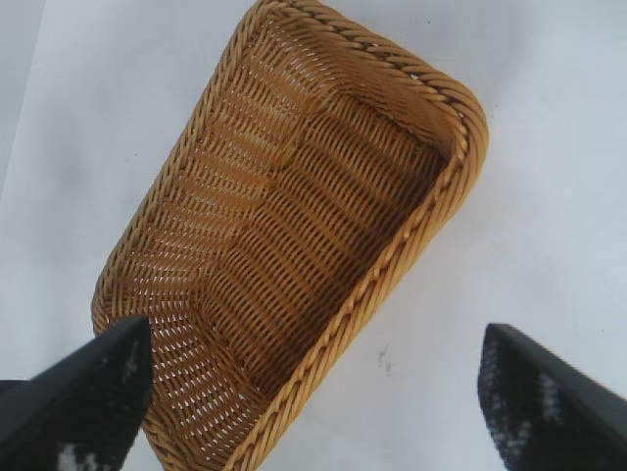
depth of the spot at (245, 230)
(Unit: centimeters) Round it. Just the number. 40
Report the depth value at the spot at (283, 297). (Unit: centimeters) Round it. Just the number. 37
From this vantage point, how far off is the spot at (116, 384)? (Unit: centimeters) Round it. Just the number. 10
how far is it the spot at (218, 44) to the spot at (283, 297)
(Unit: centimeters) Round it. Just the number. 25
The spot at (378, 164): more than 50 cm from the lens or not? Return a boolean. False
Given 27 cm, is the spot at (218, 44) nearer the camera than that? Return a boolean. False
